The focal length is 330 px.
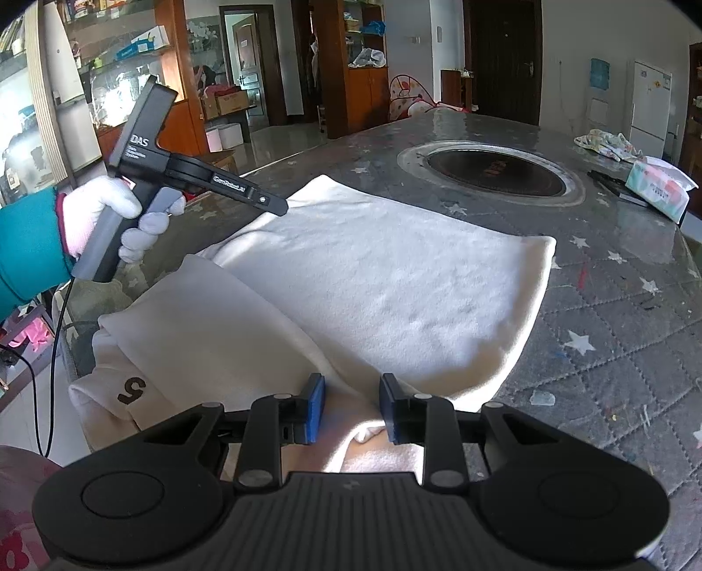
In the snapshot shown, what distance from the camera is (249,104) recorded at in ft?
11.281

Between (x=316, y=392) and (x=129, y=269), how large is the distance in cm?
32.6

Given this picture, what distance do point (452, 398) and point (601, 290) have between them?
0.200 m

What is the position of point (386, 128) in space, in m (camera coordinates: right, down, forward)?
(0.088, -0.426, 0.713)

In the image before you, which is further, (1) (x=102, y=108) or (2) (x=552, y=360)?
(1) (x=102, y=108)

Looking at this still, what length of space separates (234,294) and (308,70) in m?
4.520

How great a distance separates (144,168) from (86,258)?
99 millimetres

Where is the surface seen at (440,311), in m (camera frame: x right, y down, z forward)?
(0.062, 0.005, 0.219)

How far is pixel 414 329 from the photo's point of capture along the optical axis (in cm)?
20.9

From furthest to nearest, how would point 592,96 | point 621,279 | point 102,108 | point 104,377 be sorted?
point 592,96, point 102,108, point 621,279, point 104,377

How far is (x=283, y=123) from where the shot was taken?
4.195m

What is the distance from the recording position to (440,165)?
479 mm

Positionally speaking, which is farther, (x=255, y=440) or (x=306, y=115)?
(x=306, y=115)

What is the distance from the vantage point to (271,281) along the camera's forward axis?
25.9 cm

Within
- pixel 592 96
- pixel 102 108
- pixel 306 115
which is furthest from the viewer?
pixel 306 115

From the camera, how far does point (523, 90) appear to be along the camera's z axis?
10.350 feet

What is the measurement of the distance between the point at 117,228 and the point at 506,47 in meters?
4.808

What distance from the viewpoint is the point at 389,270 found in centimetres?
25.8

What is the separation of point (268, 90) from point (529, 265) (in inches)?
193.34

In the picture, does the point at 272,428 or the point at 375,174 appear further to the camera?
the point at 375,174

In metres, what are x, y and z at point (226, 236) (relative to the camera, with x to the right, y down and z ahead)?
(-0.138, -0.074, 0.341)

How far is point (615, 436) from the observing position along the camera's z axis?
0.134 meters

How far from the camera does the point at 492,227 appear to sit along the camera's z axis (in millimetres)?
313
